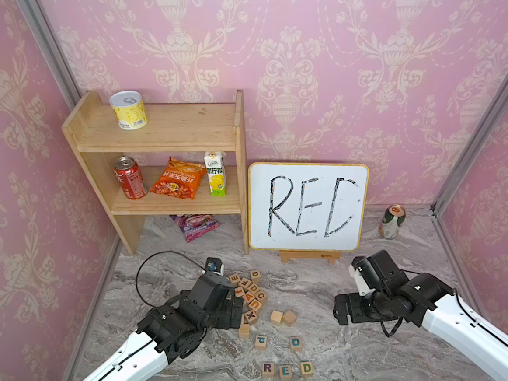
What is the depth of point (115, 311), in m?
0.971
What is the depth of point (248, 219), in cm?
100.2
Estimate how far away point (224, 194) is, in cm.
95.7
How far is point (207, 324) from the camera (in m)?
0.592
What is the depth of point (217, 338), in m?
0.915
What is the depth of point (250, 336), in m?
0.912
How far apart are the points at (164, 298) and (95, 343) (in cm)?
21.5
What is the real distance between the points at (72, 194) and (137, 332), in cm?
61.4
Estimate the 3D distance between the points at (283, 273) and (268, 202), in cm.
23.6
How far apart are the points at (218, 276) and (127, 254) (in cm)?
60.1
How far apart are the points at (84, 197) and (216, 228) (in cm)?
42.3
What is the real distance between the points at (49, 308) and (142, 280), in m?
0.259
